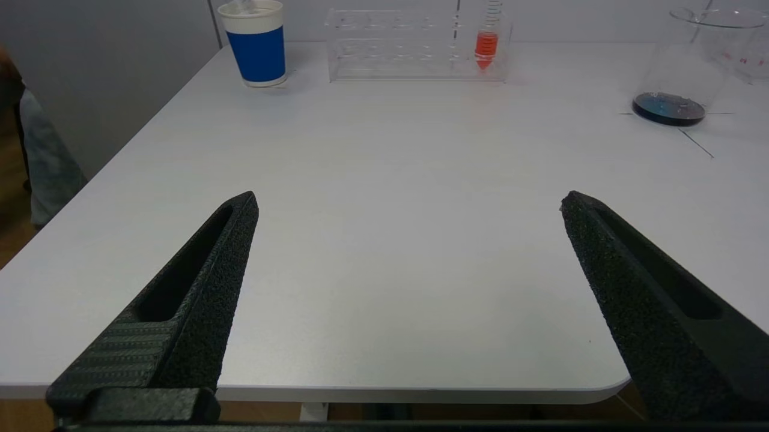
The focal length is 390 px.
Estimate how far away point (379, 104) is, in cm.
47.6
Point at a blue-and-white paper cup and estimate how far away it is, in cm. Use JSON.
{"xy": [252, 18], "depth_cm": 45.9}
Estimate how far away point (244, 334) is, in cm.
23.5
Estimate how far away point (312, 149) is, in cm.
39.7
